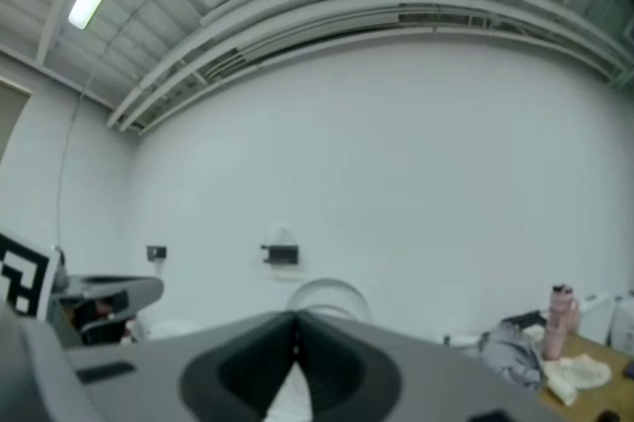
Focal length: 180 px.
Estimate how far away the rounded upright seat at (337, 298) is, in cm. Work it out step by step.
Real span ≈ 27.5 cm
Opposite edges: (294, 291), (366, 303)
Apparent span = √((366 - 294)² + (303 - 291)²) = 73 px
Depth = focal length · real span / apparent span = 180 · 27.5 / 73 = 67.8 cm
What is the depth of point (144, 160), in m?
1.792
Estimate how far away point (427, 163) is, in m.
0.751
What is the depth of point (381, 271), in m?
0.764
